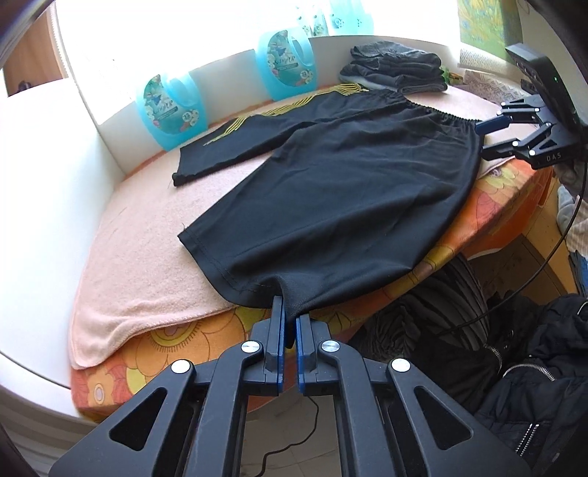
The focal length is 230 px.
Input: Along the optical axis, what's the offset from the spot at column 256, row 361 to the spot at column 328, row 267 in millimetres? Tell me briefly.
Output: Around 84 millimetres, I think.
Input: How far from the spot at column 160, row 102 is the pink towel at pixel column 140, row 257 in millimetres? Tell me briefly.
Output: Approximately 436 millimetres.
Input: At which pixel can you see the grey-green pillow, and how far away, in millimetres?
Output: I can't spot any grey-green pillow.
